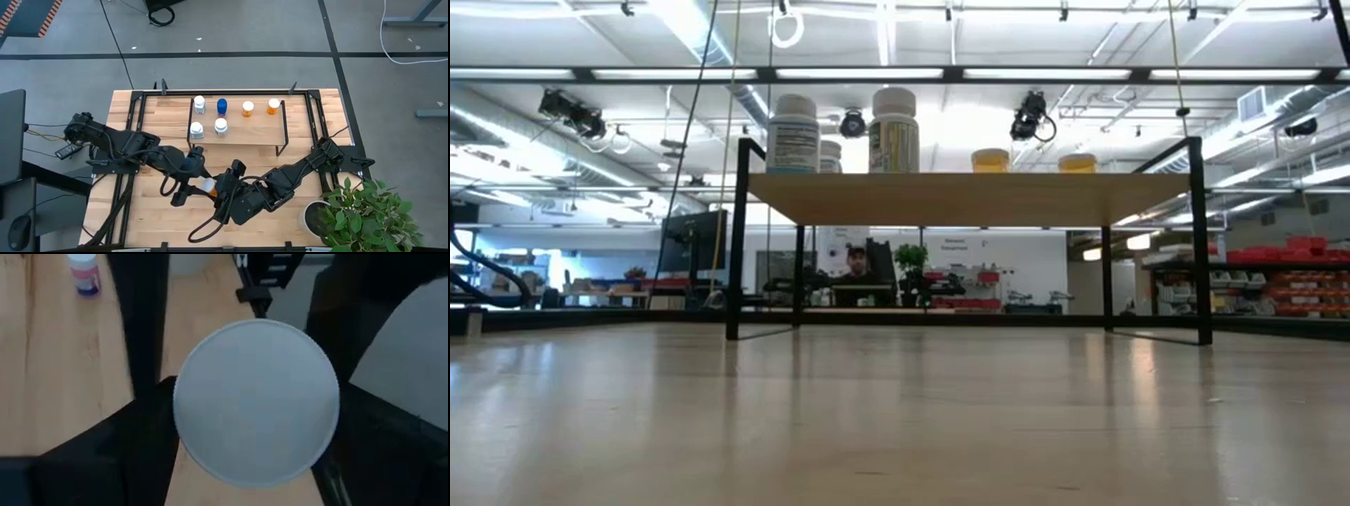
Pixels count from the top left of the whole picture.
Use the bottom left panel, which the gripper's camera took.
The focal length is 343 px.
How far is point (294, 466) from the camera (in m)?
0.10
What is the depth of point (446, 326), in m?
1.92
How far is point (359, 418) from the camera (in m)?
0.08
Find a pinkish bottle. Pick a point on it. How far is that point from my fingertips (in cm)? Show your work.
Where the fingertips would meet: pixel (256, 395), depth ≈ 11.0 cm
Pinkish bottle: pixel (82, 268), depth ≈ 47.0 cm
Ahead = object depth - fingertip depth = 47.0 - 11.0 = 36.0 cm
Right of the fingertips ≈ -20.6 cm
Down from the fingertips ≈ -11.3 cm
Straight-line distance = √(ahead² + right² + down²) = √(36.0² + (-20.6)² + (-11.3)²) = 43.0 cm
